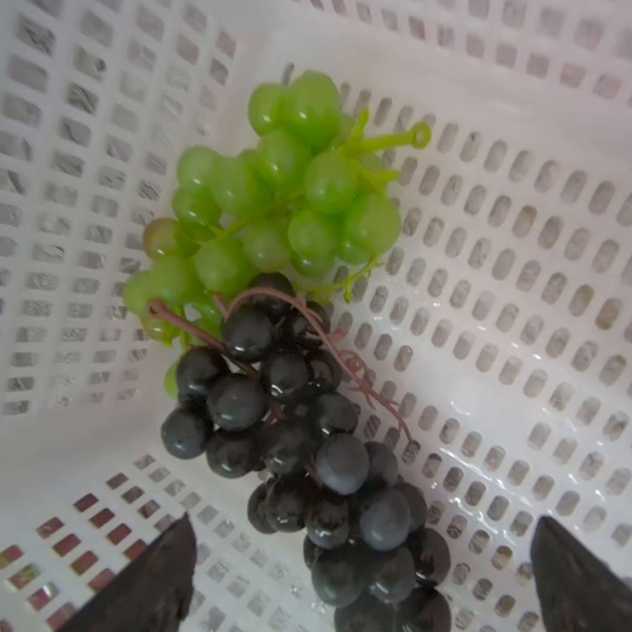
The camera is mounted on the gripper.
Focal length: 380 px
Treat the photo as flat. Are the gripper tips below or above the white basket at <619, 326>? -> below
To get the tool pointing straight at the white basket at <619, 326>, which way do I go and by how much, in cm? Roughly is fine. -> right 9; up 3
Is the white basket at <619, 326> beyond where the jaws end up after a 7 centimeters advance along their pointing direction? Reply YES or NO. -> NO
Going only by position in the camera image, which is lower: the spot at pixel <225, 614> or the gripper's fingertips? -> the spot at pixel <225, 614>
